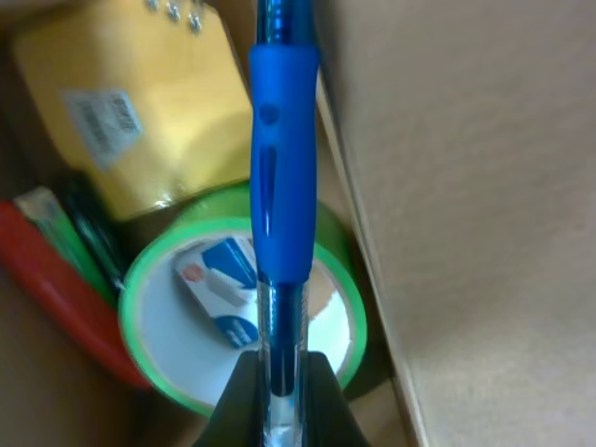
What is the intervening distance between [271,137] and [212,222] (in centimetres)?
6.7

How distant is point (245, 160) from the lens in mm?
156

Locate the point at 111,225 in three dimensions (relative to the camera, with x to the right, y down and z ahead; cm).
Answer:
(-8.0, 0.1, 16.9)

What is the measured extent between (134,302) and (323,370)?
0.089 metres

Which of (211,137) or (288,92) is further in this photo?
(211,137)

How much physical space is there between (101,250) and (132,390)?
0.073 meters

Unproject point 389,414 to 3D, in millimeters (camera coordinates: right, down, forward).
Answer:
(36, 76, 161)

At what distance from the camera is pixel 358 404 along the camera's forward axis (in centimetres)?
17.0

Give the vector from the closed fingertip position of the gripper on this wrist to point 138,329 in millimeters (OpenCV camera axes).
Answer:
(-56, 5, 53)

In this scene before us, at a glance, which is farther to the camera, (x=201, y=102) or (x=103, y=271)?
(x=103, y=271)

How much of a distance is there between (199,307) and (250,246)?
0.039 m

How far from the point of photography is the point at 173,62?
14.3 cm

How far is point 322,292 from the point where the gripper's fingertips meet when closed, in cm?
8.4

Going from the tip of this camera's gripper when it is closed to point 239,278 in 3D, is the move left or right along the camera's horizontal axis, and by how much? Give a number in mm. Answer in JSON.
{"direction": "left", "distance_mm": 23}

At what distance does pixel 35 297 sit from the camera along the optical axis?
0.147m

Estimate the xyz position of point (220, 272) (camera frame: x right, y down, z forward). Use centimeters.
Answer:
(-3.4, 2.1, 17.6)

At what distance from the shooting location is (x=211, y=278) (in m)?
0.177

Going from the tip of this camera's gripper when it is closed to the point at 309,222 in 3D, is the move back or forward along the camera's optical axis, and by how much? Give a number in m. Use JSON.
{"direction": "back", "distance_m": 0.019}

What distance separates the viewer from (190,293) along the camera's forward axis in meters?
0.181

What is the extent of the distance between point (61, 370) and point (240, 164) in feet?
0.356

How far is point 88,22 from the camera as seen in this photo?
14.0 centimetres

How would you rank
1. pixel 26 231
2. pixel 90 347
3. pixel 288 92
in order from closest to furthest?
1. pixel 288 92
2. pixel 26 231
3. pixel 90 347

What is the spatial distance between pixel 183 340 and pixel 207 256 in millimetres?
37

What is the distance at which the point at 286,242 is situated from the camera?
7.4cm

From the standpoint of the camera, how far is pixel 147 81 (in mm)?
146

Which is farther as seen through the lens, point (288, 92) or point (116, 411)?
point (116, 411)

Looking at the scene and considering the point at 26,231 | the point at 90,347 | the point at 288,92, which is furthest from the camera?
the point at 90,347
